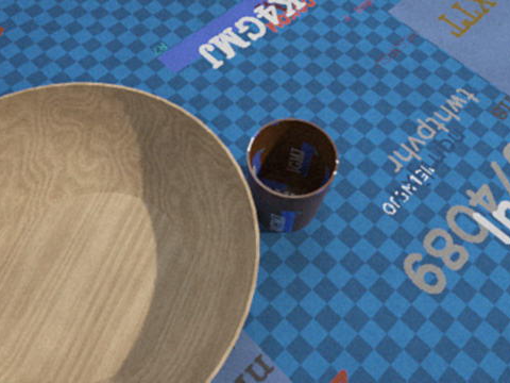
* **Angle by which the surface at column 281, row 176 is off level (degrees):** 1°
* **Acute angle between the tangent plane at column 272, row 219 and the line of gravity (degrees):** 4°
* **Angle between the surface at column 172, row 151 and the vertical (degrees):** 34°
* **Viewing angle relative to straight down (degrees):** 26°
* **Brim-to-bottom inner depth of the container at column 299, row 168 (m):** 0.056 m
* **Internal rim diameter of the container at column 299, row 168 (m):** 0.050 m
